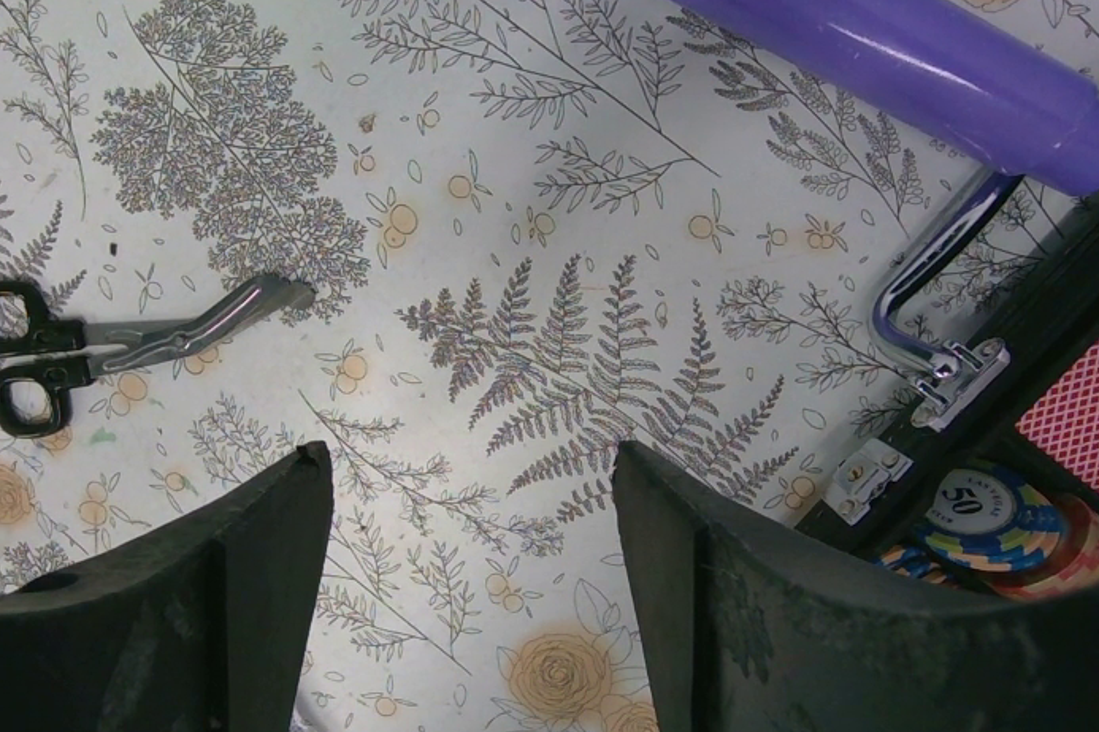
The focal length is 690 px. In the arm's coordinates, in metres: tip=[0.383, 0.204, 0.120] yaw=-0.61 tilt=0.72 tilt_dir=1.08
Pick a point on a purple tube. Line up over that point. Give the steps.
Purple tube: at (907, 61)
Where the gripper would land: (507, 369)
Gap right in the image ≈ 0.120 m
Gap up in the image ≈ 0.099 m
Image right, in the arm's axes = (cos(yaw), sin(yaw)) = (cos(-0.61), sin(-0.61)) = (0.820, -0.573)
Image up, in the arm's axes = (-sin(yaw), cos(yaw)) = (0.573, 0.820)
Move = gap right × image right + gap up × image up = 0.120 × (0.820, -0.573) + 0.099 × (0.573, 0.820) = (0.155, 0.012) m
Goal = tip + move = (0.383, 0.204) + (0.155, 0.012) = (0.538, 0.216) m
Length of the move = √(0.155² + 0.012²) = 0.155 m
Lined up before the move (within 0.02 m)? 0.155 ≥ 0.02, so no
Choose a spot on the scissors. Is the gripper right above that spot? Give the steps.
Scissors: at (114, 344)
Where the gripper would land: (507, 369)
Gap right in the image ≈ -0.159 m
Gap up in the image ≈ 0.010 m
Image right, in the arm's axes = (cos(yaw), sin(yaw)) = (cos(-0.61), sin(-0.61)) = (0.820, -0.573)
Image up, in the arm's axes = (-sin(yaw), cos(yaw)) = (0.573, 0.820)
Move = gap right × image right + gap up × image up = -0.159 × (0.820, -0.573) + 0.010 × (0.573, 0.820) = (-0.125, 0.099) m
Goal = tip + move = (0.383, 0.204) + (-0.125, 0.099) = (0.258, 0.303) m
Length of the move = √((-0.125)² + 0.099²) = 0.159 m
Lined up (within 0.02 m)? 0.159 ≥ 0.02, so no
